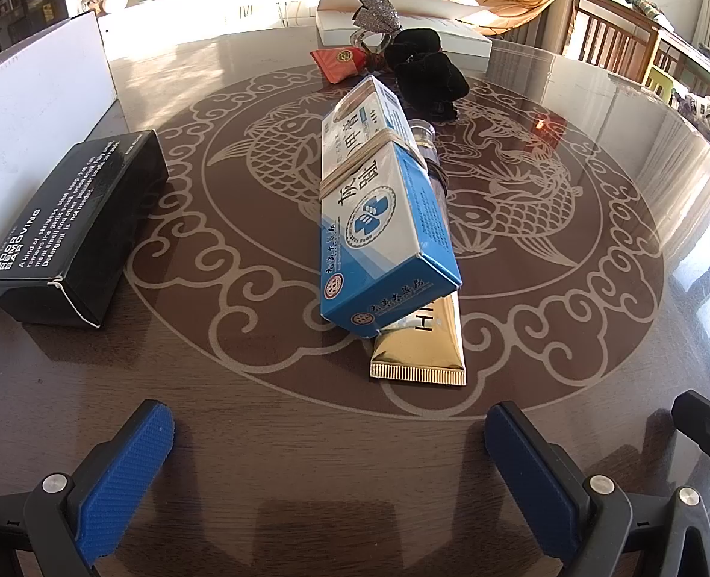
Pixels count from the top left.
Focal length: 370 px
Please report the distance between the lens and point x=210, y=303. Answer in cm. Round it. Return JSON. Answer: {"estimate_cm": 14}
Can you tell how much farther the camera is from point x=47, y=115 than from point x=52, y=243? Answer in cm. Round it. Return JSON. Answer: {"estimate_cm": 6}
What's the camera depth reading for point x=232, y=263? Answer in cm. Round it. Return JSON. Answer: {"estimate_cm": 15}
